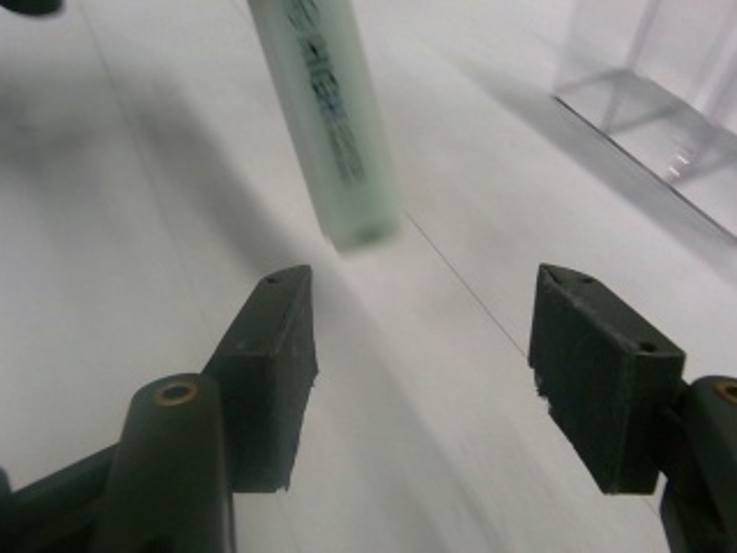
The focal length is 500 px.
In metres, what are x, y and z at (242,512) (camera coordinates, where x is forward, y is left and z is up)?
(0.145, 0.036, -0.068)

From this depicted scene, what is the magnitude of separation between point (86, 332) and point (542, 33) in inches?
11.79

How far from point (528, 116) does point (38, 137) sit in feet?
0.824

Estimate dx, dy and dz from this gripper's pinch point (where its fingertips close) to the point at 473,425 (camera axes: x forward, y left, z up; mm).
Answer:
(46, -22, -41)

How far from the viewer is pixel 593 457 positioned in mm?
80

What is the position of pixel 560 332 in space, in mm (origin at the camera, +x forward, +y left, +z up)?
(89, -35, -10)

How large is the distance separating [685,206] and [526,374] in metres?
0.114

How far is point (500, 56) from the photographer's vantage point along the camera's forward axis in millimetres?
292

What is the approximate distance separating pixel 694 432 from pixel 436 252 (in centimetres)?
14.3

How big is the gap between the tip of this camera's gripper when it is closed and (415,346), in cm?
6.6

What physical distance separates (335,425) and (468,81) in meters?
0.205

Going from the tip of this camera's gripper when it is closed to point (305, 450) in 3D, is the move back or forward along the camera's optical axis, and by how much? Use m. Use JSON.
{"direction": "forward", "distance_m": 0.043}

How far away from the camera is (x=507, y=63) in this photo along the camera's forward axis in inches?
11.31

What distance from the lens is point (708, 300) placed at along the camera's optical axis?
0.183m

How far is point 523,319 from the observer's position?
181mm

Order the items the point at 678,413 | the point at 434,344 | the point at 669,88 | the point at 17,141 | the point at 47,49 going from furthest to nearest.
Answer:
the point at 47,49 > the point at 17,141 > the point at 669,88 > the point at 434,344 > the point at 678,413

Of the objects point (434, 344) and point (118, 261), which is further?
point (118, 261)

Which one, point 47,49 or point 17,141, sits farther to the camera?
point 47,49

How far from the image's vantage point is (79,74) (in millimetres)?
293

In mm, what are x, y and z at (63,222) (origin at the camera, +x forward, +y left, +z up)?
(220, 133, 24)

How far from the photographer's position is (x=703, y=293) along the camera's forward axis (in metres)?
0.185

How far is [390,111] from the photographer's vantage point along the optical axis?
262 mm

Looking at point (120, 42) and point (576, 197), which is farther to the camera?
point (120, 42)

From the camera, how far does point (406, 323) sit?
18.2 cm

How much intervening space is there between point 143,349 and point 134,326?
1.1cm

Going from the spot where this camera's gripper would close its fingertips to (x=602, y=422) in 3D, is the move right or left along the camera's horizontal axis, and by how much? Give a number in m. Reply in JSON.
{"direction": "right", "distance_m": 0.025}

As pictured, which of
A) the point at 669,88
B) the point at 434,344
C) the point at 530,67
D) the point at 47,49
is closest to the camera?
the point at 434,344
